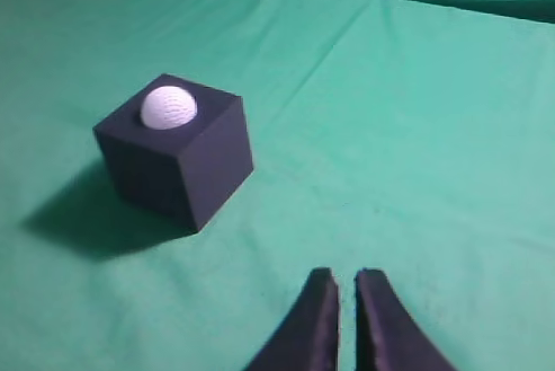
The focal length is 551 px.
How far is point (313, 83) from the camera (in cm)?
60.6
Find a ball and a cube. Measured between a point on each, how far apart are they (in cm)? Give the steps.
Ball: at (168, 107), depth ~ 41.7 cm
Cube: at (178, 153), depth ~ 39.4 cm
Gap in the image plane ~ 3.7 cm
Depth gap = 41.7 - 39.4 = 2.3 cm
Straight-line distance = sqrt(gap in the image plane**2 + depth gap**2) = sqrt(3.7**2 + 2.3**2) = 4.4 cm
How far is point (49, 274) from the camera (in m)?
0.420
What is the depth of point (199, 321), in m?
0.387
